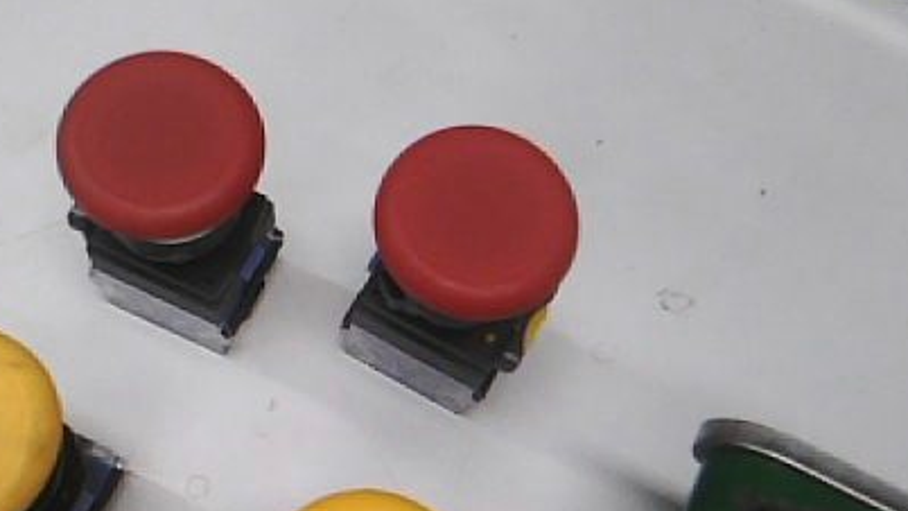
Q: Would the red button at (161, 132) make it through a 0.025 m-wide passage? Write 1 for yes and 0 for no.
A: 0
